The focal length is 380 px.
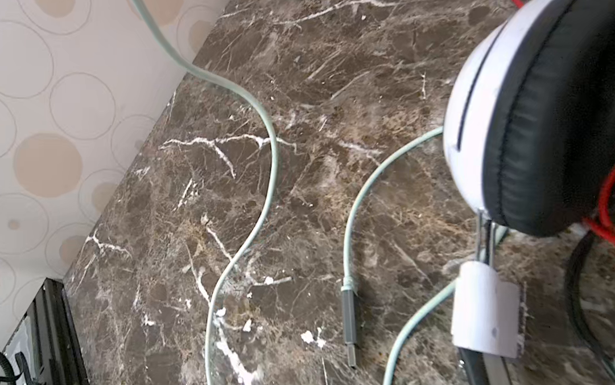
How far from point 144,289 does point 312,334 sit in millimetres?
256

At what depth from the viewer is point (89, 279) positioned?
0.539 m

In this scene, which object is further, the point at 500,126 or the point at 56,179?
the point at 56,179

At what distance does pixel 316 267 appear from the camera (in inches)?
11.67

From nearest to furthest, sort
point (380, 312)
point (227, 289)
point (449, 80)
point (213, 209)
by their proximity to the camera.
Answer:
point (380, 312)
point (449, 80)
point (227, 289)
point (213, 209)

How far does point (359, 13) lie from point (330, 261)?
0.254 m

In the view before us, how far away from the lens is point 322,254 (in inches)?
11.74

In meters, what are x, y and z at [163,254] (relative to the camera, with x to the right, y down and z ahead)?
(-0.174, 0.070, 0.440)

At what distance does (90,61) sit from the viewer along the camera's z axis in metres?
0.617

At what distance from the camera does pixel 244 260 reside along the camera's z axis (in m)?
0.349

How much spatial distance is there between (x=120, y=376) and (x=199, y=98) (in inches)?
14.66

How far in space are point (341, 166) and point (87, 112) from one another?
0.520 metres

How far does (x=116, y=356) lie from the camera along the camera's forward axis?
40.5cm

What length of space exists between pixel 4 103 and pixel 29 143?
0.211 ft

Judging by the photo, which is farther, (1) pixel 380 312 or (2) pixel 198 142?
(2) pixel 198 142

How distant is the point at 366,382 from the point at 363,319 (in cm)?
3.6

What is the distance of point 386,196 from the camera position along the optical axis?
0.289 m

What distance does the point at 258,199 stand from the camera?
14.91 inches

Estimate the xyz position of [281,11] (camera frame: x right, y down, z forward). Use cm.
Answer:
(-3.8, -22.5, 52.9)

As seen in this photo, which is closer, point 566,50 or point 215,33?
point 566,50

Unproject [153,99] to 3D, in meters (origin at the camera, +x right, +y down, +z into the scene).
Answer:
(-0.290, -0.161, 0.698)

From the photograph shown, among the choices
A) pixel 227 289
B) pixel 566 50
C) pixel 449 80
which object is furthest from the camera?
pixel 227 289

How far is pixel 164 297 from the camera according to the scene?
40.0 cm
